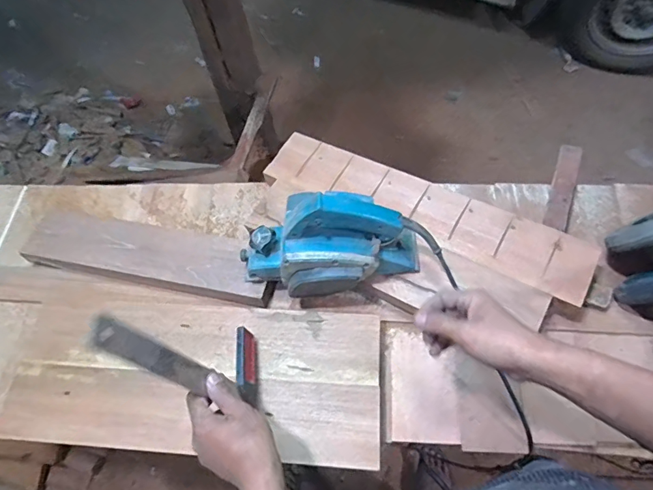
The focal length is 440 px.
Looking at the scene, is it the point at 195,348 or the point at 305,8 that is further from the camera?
the point at 305,8

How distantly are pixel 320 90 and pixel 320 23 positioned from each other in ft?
1.060

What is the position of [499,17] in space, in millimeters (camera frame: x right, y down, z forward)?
(822, -1081, 2102)

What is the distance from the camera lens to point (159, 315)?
729 mm

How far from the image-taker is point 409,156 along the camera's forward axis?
214.7cm

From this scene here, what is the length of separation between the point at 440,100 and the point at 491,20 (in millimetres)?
483

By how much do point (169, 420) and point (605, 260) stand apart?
0.744 meters

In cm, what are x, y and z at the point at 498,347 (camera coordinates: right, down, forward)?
(17.0, 10.2, 43.9)

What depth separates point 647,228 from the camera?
0.620 metres

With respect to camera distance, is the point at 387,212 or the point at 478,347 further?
the point at 387,212

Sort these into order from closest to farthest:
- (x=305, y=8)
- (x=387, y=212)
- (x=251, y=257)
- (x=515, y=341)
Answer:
(x=515, y=341) < (x=387, y=212) < (x=251, y=257) < (x=305, y=8)

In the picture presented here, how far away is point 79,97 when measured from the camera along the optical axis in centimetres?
201.7

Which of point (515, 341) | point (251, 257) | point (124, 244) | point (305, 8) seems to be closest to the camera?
point (515, 341)

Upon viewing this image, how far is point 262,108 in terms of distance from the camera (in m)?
1.299

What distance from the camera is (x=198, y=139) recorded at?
201.6 centimetres

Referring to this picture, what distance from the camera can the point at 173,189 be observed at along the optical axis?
891 mm

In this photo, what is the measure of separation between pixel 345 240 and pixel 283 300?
0.179 metres

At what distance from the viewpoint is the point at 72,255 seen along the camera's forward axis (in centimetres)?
80.6

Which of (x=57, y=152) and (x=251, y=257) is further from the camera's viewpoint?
(x=57, y=152)

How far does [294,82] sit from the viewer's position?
89.55 inches

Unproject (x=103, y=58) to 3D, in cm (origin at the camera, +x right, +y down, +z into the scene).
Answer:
(-118.2, -98.5, 234.5)

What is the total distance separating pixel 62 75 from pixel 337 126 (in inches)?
57.52

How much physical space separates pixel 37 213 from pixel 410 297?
764 millimetres
